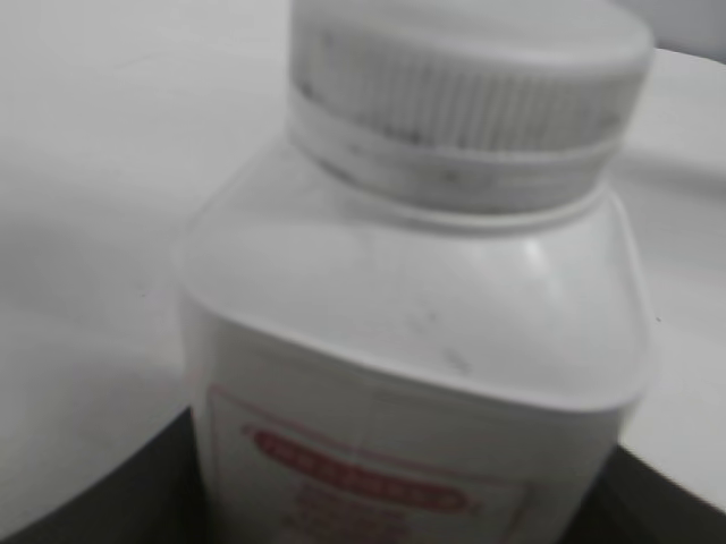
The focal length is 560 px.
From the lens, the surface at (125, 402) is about 0.151 meters away.
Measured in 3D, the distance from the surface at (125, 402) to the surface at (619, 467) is 0.122 meters.
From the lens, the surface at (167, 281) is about 0.192 meters away.
